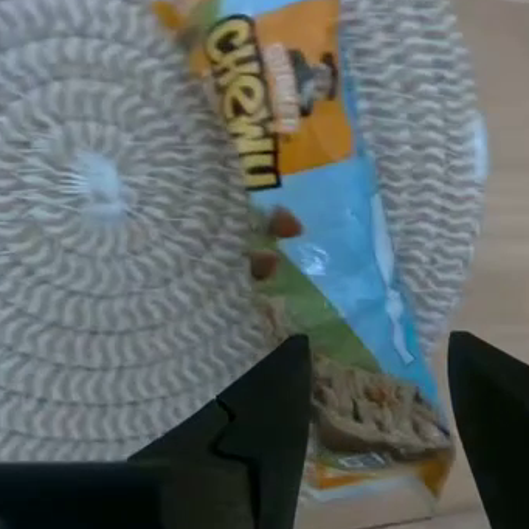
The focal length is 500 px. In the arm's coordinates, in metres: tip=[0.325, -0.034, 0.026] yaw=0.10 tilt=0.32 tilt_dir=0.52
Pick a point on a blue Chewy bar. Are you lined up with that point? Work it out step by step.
Blue Chewy bar: at (317, 239)
Going straight down, the gripper lands at: (371, 343)
Gap right in the image: about -0.011 m
Gap up in the image: about 0.023 m
Image right, in the arm's axes = (cos(yaw), sin(yaw)) = (cos(0.10), sin(0.10)) = (0.995, 0.100)
Image up, in the arm's axes = (-sin(yaw), cos(yaw)) = (-0.100, 0.995)
Move = gap right * image right + gap up * image up = -0.011 * (0.995, 0.100) + 0.023 * (-0.100, 0.995) = (-0.013, 0.022) m
New position = tip + move = (0.325, -0.034) + (-0.013, 0.022) = (0.312, -0.012) m
Distance to move = sqrt((-0.013)^2 + 0.022^2) = 0.026 m
Lined up (within 0.02 m)? 0.026 >= 0.02, so no
